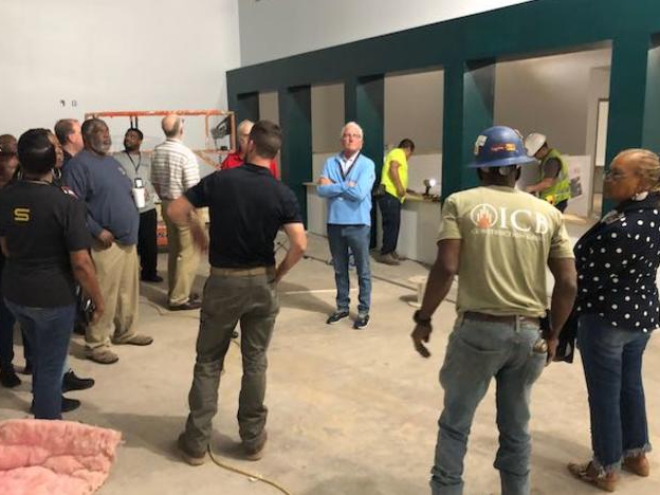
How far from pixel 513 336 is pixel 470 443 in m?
1.17

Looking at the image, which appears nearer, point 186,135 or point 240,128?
point 240,128

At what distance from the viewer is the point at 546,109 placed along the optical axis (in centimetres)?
1046

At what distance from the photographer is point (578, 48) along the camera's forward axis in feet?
17.5

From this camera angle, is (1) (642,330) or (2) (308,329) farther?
(2) (308,329)

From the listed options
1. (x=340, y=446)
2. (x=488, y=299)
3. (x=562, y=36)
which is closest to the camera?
(x=488, y=299)

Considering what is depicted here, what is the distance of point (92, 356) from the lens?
4.22m

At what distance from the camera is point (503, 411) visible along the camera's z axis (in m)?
2.29

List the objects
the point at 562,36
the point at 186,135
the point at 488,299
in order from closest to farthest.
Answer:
the point at 488,299 < the point at 562,36 < the point at 186,135

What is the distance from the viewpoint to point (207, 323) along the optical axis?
9.21ft

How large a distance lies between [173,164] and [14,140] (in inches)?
60.3

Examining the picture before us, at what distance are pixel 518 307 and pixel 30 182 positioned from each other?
2050 millimetres

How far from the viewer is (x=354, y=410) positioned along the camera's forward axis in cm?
348

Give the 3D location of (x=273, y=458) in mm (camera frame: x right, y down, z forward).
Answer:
(-266, 991, 2989)

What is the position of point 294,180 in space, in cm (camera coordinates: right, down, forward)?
(-52, -98, 930)

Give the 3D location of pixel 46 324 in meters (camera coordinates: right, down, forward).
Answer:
(-1.25, 0.34, 2.79)

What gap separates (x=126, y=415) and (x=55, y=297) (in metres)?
0.97

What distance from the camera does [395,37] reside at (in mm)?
7130

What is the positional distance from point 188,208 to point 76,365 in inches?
78.7

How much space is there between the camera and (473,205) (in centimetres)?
212

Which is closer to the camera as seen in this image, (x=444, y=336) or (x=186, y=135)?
(x=444, y=336)

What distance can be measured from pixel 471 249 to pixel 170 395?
227cm

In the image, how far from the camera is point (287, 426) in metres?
3.30
